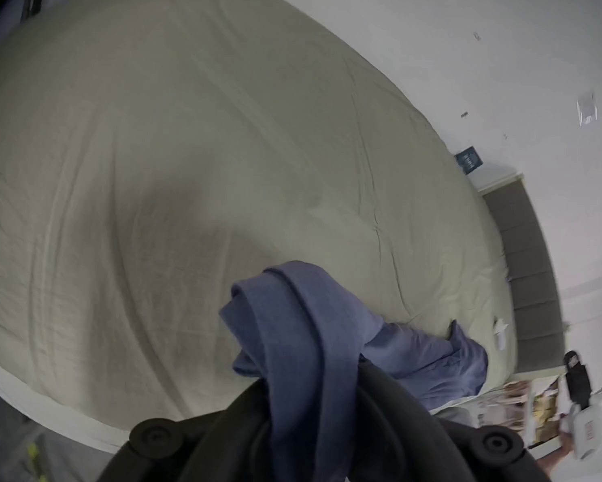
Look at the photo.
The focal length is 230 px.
[request] So how far away from us is point (510, 104) in this picture, in centimeters? Just the number.
[reply] 67.5
[request] Determine the distance from point (436, 87) to point (510, 104). (Unit: centimeters) Just the number.
[reply] 42.2
[request] Point (436, 87) or point (292, 233): which one is farther away from the camera?
[reply] point (436, 87)
[request] Distance of point (273, 186) from the lens, in centimeters? Just the number.
[reply] 25.8
[request] Point (273, 186) is how far from point (292, 233), in centimeters? Just the number.
[reply] 5.8
[request] Distance of point (352, 413) from camera < 3 cm?
[reply] no
[request] Seen from the camera, which is farther off, point (349, 97) or point (287, 60)?
[reply] point (349, 97)
